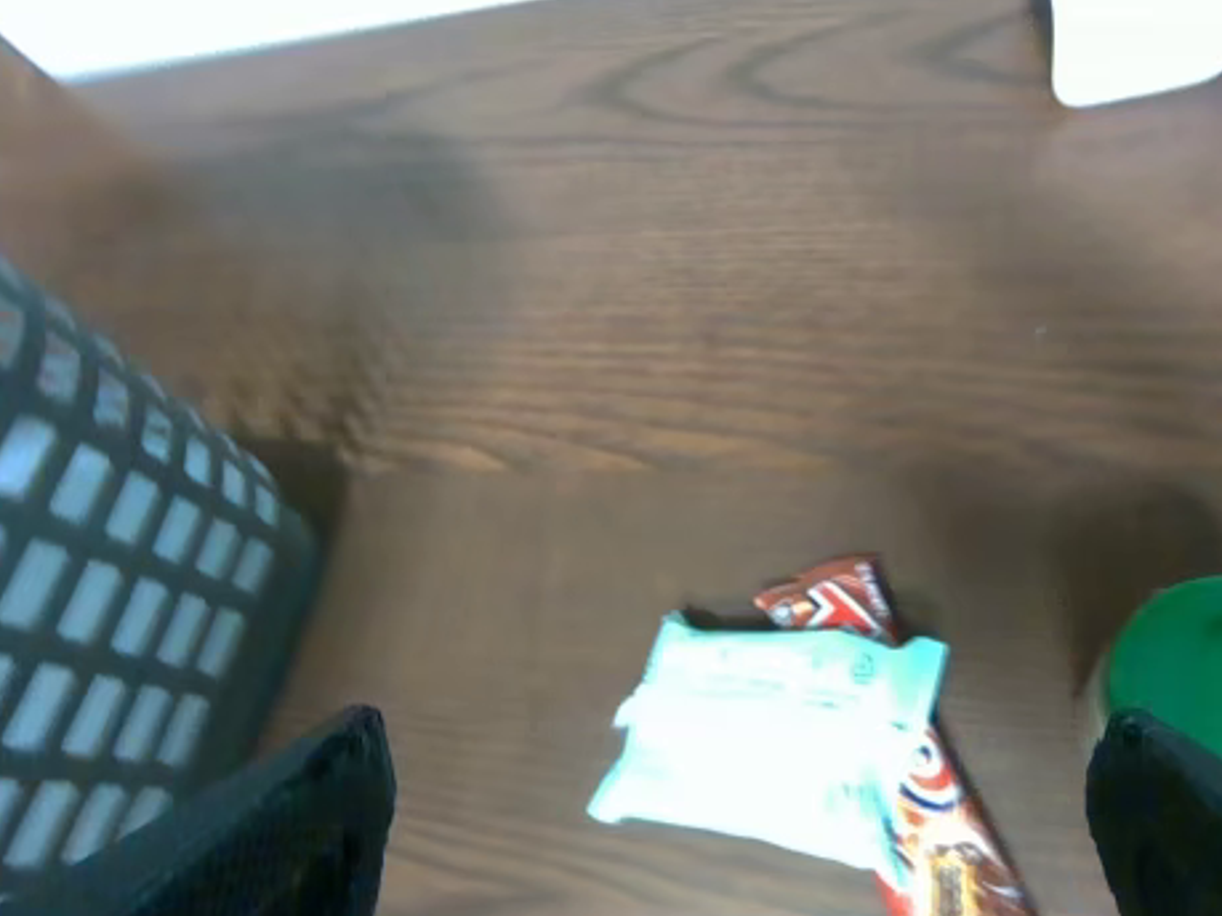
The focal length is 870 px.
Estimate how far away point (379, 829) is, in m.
0.10
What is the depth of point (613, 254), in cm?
46.3
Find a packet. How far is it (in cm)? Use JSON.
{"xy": [754, 704], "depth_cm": 31.0}
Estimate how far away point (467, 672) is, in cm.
38.4
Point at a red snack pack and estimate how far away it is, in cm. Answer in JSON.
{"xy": [954, 880], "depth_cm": 29.1}
